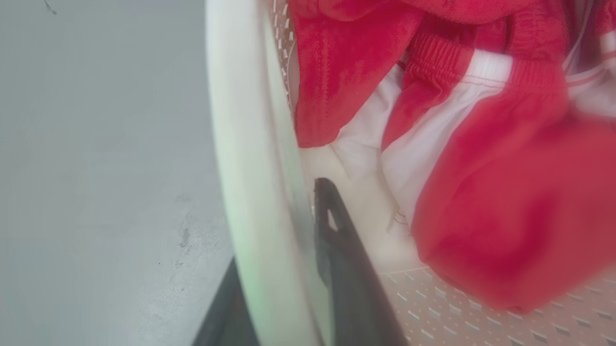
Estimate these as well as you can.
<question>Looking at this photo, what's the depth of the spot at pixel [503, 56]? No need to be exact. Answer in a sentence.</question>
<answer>Along the camera's viewing axis, the spot at pixel [503, 56] is 20 cm out.</answer>
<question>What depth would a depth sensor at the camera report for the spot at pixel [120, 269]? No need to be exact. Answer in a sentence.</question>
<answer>Along the camera's viewing axis, the spot at pixel [120, 269] is 34 cm out.</answer>
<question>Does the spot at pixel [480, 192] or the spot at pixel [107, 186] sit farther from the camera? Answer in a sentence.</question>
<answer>Of the spot at pixel [480, 192] and the spot at pixel [107, 186], the more distant from the viewpoint is the spot at pixel [107, 186].</answer>
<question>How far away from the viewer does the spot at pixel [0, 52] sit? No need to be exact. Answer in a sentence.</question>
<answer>The spot at pixel [0, 52] is at a depth of 33 cm.</answer>
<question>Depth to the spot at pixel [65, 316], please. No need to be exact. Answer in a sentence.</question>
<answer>From the viewpoint of this photo, the spot at pixel [65, 316] is 34 cm away.</answer>
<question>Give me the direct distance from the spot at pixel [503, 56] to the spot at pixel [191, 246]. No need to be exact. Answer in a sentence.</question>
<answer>The spot at pixel [191, 246] lies at a distance from the spot at pixel [503, 56] of about 32 cm.</answer>
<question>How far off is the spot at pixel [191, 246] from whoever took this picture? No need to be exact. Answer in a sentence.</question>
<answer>Seen from the camera, the spot at pixel [191, 246] lies at a depth of 35 cm.</answer>
